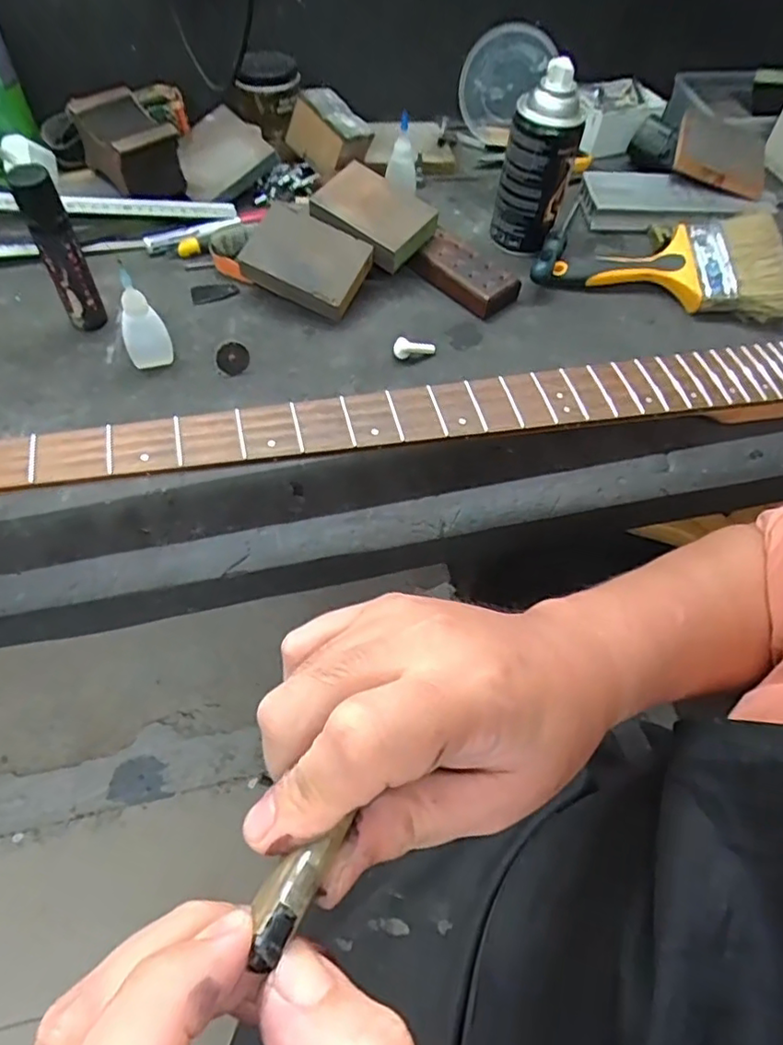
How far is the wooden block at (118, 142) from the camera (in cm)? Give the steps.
Edge pixels: (70, 100), (185, 193)
Real span ≈ 15.0 cm
Span in the image = √((185 − 70)² + (193 − 100)²) = 148 px
Focal length ≈ 610 px
Depth = focal length × real span / span in the image = 610 × 15.0 / 148 = 61.8 cm
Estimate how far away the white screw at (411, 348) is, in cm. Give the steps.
Edge pixels: (393, 345), (434, 355)
Real span ≈ 3.6 cm
Span in the image = √((434 − 393)² + (355 − 345)²) = 42 px
Depth = focal length × real span / span in the image = 610 × 3.6 / 42 = 52.3 cm
